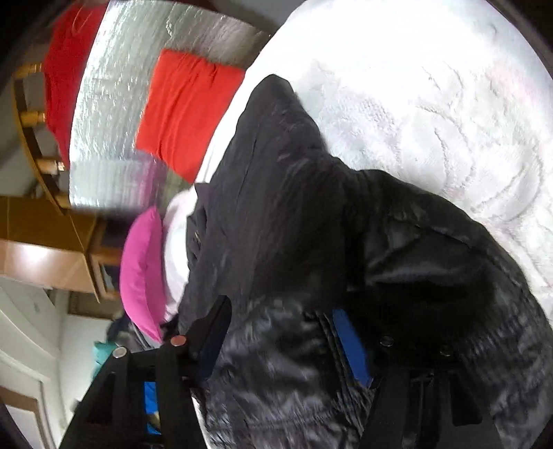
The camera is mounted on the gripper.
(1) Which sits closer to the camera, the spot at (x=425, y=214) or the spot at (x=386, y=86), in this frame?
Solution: It's the spot at (x=425, y=214).
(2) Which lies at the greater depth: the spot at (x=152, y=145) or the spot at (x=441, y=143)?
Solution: The farther one is the spot at (x=152, y=145).
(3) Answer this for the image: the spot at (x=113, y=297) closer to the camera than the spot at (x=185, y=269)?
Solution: No
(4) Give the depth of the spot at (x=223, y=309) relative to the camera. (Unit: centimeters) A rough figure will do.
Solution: It's 9 centimetres away.
